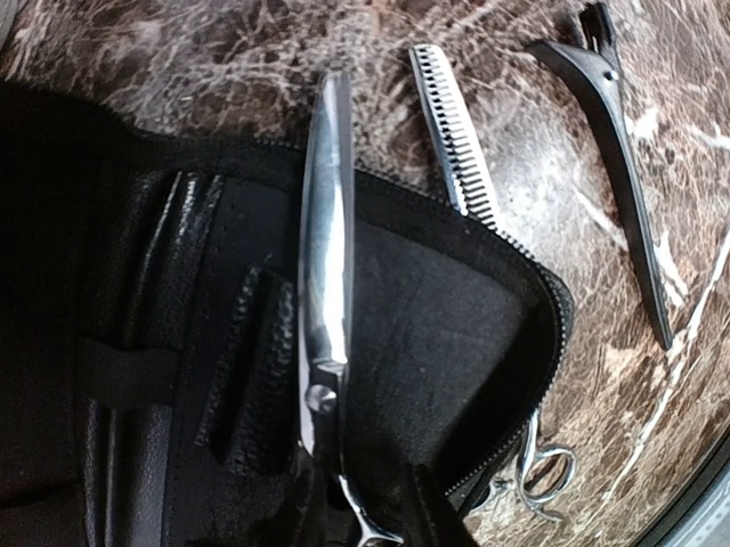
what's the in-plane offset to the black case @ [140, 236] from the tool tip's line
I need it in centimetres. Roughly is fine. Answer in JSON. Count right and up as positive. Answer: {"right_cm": -5, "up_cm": 6}
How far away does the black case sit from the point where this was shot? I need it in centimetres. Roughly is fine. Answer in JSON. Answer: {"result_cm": 8}
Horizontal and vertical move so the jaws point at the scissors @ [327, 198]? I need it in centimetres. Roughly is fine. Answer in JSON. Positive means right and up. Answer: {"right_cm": -1, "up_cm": 7}
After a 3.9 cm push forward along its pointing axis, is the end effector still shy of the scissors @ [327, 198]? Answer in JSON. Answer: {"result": false}
